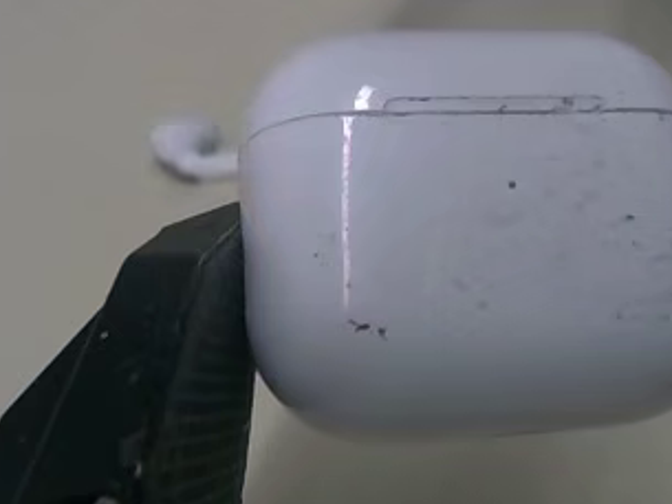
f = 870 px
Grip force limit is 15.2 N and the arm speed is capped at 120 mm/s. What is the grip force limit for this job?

The grip force limit is 15.2 N.

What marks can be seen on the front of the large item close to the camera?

It has small dark specks and smudges scattered over its surface.

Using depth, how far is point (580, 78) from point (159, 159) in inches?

5.1

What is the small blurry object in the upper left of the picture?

It looks like a white wireless earbud with a stem.

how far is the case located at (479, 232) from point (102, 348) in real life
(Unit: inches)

1.3

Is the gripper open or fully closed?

Only one dark finger is clearly in view, so I can't tell for sure how far the gripper is open.

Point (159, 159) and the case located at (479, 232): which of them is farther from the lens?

point (159, 159)

